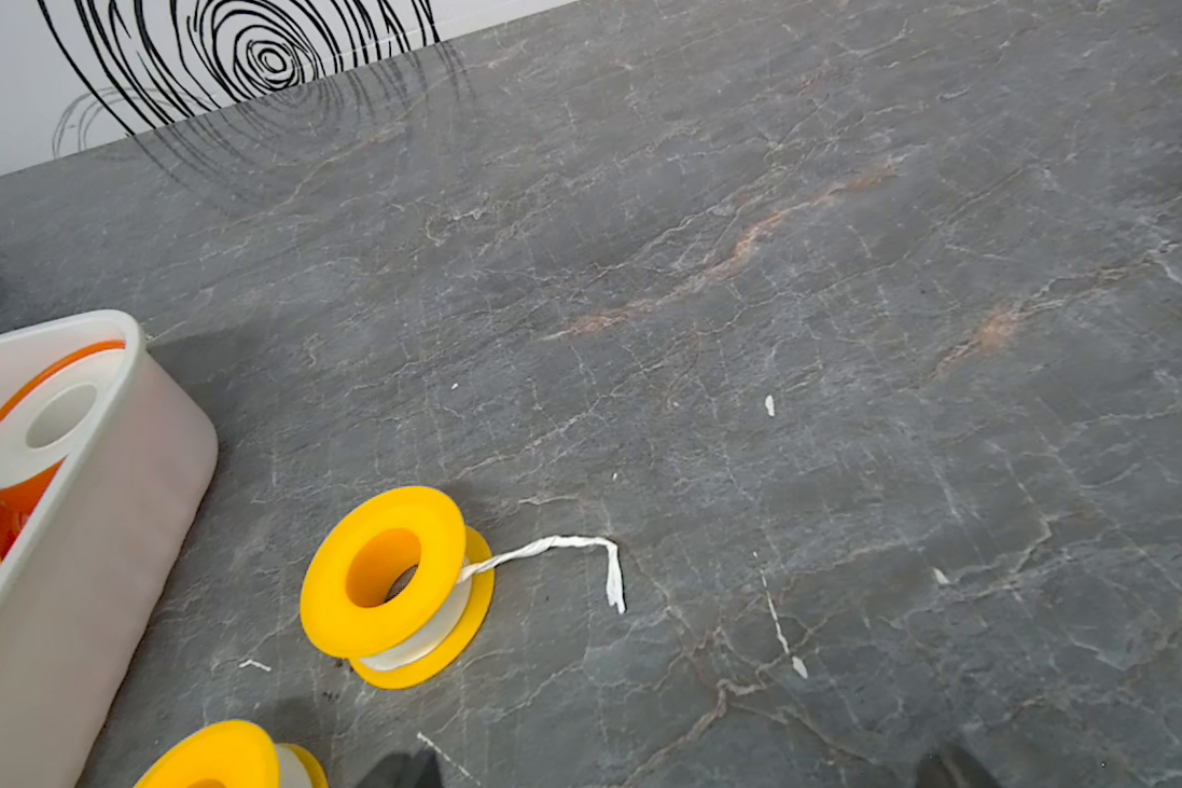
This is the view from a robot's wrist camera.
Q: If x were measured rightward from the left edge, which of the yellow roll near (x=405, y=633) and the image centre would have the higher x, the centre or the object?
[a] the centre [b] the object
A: a
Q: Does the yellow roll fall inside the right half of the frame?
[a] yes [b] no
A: b
